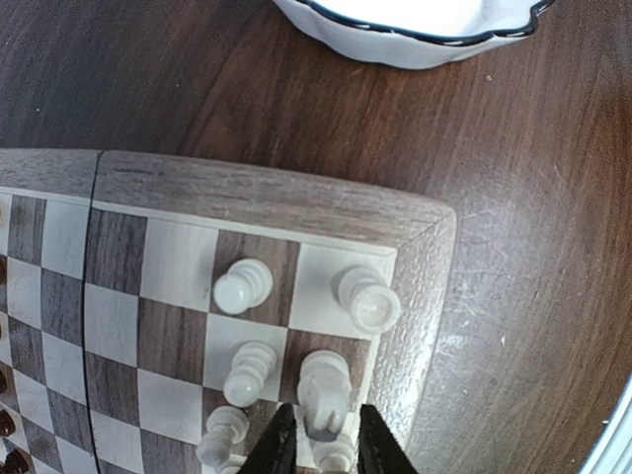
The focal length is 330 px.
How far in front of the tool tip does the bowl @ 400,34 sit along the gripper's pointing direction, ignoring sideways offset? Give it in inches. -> Close to 2.0 inches.
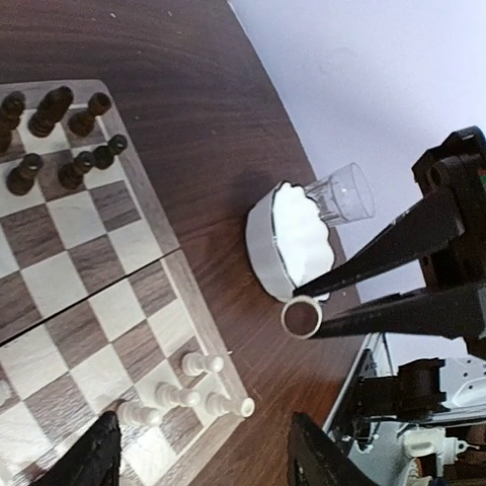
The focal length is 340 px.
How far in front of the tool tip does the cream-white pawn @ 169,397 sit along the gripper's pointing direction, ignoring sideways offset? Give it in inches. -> Close to 3.0 inches.
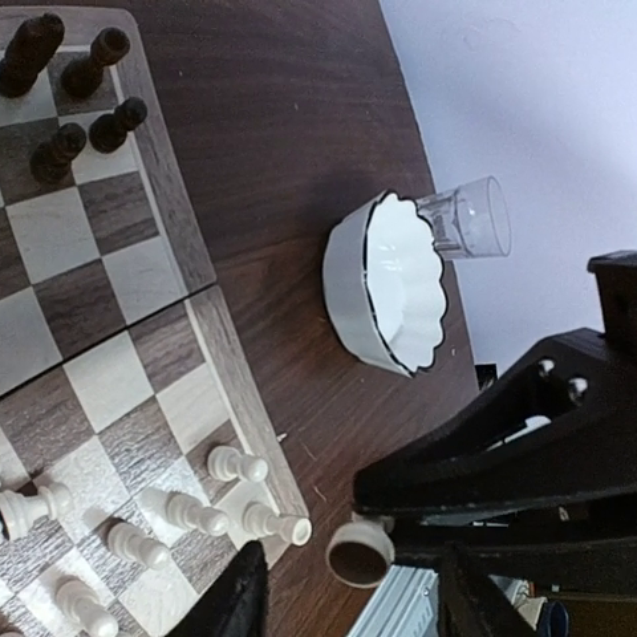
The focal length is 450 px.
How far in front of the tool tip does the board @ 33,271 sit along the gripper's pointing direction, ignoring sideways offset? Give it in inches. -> Close to 2.4 inches.
